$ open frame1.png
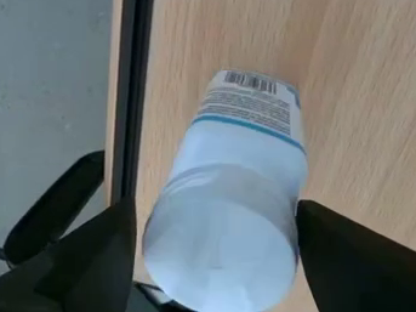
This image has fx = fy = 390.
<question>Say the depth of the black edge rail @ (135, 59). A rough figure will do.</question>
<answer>17 cm.</answer>
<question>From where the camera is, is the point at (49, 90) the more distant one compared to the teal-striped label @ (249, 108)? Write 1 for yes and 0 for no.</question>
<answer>1</answer>
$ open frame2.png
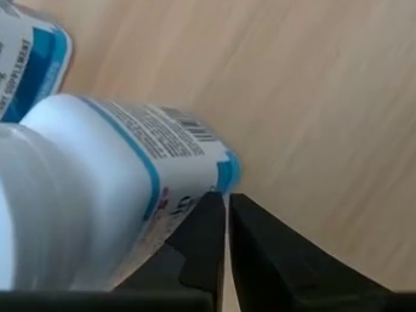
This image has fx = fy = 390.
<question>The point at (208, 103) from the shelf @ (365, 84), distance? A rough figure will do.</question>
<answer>5 cm.</answer>
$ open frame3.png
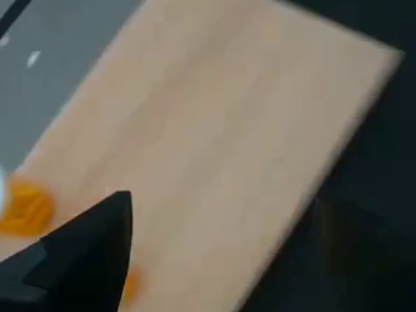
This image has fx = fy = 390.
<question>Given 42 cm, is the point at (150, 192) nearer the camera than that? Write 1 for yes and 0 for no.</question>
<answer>1</answer>
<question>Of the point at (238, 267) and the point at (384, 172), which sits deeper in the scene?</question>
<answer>The point at (384, 172).</answer>
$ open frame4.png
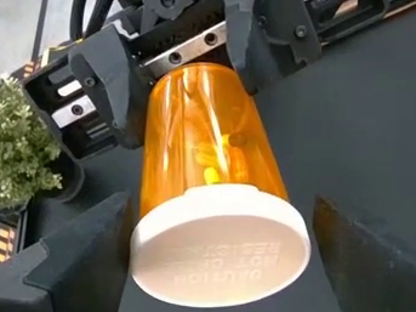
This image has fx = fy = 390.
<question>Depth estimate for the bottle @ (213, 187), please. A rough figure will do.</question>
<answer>9 cm.</answer>
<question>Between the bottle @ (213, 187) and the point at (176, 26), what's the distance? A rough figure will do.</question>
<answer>12 cm.</answer>
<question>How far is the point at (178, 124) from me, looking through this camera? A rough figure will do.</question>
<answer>11 cm.</answer>
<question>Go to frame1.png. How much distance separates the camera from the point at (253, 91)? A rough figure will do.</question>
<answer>13 cm.</answer>
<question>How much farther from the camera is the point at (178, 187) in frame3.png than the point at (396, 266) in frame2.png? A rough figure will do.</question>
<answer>17 cm.</answer>
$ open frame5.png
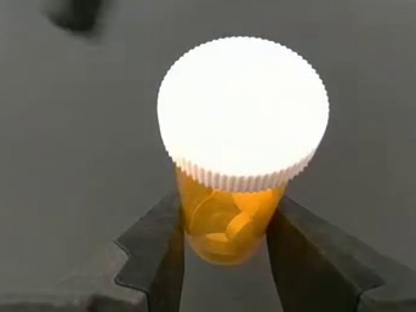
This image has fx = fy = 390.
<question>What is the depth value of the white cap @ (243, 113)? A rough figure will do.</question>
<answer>7 cm.</answer>
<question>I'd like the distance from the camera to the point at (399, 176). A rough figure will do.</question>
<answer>18 cm.</answer>
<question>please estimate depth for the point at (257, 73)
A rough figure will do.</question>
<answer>7 cm.</answer>
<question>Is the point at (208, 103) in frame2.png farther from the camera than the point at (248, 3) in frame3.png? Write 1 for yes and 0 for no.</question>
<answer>0</answer>
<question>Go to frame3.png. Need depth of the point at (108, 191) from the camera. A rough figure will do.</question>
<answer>28 cm.</answer>
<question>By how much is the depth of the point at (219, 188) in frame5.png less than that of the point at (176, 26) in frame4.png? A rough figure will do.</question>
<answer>12 cm.</answer>
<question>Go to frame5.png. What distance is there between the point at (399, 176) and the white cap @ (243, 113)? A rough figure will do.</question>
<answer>14 cm.</answer>
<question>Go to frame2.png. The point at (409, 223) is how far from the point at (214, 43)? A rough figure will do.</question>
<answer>8 cm.</answer>
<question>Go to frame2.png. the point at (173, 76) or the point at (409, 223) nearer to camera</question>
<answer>The point at (409, 223).</answer>
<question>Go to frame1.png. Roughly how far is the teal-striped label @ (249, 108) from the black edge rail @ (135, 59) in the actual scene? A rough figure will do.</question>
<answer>7 cm.</answer>
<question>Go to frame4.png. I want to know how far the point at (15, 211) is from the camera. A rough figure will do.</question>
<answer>62 cm.</answer>
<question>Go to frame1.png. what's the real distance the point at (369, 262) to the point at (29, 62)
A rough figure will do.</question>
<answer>127 cm.</answer>
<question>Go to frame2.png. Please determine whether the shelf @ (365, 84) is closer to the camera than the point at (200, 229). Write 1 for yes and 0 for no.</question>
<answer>0</answer>
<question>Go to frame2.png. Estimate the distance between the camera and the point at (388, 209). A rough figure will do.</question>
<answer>11 cm.</answer>
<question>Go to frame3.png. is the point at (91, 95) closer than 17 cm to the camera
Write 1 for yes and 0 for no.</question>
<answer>0</answer>
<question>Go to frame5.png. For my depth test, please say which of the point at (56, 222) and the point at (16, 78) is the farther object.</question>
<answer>The point at (16, 78).</answer>
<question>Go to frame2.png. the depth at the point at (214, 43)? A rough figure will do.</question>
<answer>13 cm.</answer>
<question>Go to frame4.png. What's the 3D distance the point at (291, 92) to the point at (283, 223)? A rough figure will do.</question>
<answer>45 cm.</answer>
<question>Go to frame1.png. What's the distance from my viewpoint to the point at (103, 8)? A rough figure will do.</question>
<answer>105 cm.</answer>
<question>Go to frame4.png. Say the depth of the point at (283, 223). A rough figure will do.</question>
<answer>9 cm.</answer>
